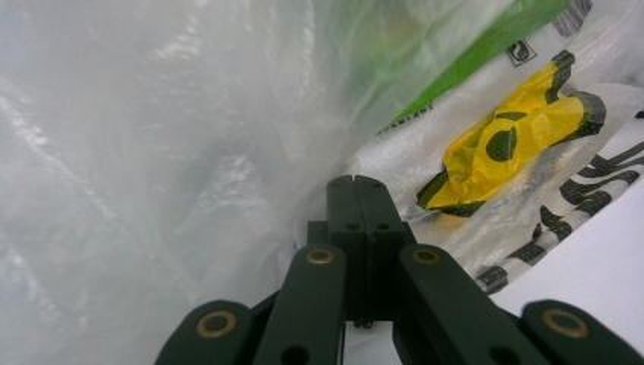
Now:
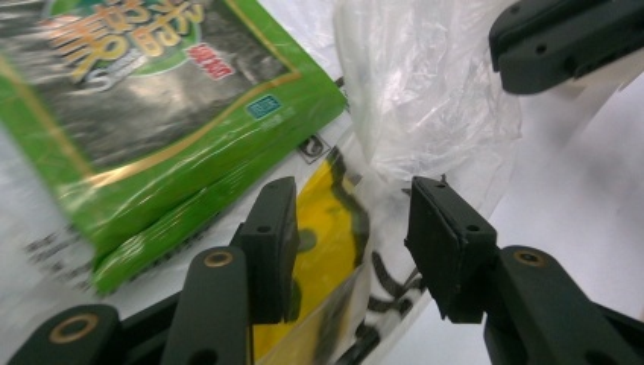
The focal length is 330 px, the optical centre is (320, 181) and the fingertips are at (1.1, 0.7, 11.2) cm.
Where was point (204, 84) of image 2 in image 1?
out of view
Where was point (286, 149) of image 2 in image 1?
[494, 52]
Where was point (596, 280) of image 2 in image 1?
out of view
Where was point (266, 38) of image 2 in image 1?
out of view
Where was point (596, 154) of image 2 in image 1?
out of view
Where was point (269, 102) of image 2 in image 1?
out of view
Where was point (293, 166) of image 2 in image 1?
[501, 68]
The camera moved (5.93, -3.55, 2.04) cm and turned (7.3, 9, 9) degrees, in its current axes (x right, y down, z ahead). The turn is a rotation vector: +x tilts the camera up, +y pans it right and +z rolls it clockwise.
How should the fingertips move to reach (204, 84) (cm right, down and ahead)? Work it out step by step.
Same point in image 1: out of view, so can't triangulate
Depth ≈ 12.2 cm
Right of the camera = (x - centre x) × depth / focal length = (204 - 320) × 12.2 / 330 = -4.3 cm
Down from the camera = (y - centre y) × depth / focal length = (84 - 181) × 12.2 / 330 = -3.6 cm
From the fingertips = (right, down, depth) - fingertips = (-4.3, -3.6, 12.2) - (1.1, 0.7, 11.2) = (-5.4, -4.3, 1.0) cm
Would closing now pinch that exact spot? no
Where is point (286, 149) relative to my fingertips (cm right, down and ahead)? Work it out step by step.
Same point in image 1: (494, 52)
Lens distortion: small
Corrected for the turn = (494, 52) rotated by (-7.3, -9, -9) degrees = (410, 86)
Parallax in x = 410 - 286 = 124 px
Pixels from centre = 410 - 320 = 90 px
Depth = (focal length × move right - pixels from centre × move ahead) / parallax = (330 × 5.93 - 90 × 2.04) / 124 = (1956.9 - 183.6) / 124 = 1773.3 / 124 = 14.3 cm
Right of the camera = (x - centre x) × depth / focal length = (286 - 320) × 14.3 / 330 = -1.5 cm
Down from the camera = (y - centre y) × depth / focal length = (149 - 181) × 14.3 / 330 = -1.4 cm
From the fingertips = (right, down, depth) - fingertips = (-1.5, -1.4, 14.3) - (1.1, 0.7, 11.2) = (-2.6, -2.1, 3.1) cm
Would closing now pinch that exact spot? no
